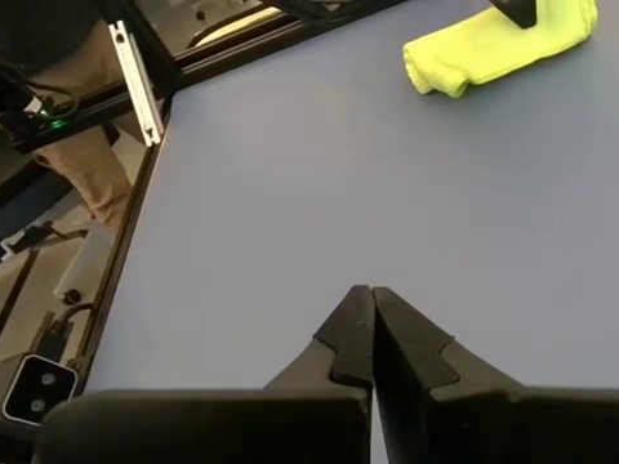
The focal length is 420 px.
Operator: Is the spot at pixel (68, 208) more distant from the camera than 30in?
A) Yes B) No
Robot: A) Yes
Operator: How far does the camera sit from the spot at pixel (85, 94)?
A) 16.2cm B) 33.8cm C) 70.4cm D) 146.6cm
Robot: C) 70.4cm
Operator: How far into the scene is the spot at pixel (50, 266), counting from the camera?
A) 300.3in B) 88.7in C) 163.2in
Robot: B) 88.7in
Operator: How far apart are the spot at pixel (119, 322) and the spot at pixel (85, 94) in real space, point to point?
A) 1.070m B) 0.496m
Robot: B) 0.496m
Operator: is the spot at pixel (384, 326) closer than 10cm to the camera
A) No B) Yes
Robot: B) Yes
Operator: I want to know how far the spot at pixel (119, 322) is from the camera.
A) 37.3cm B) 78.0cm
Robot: A) 37.3cm
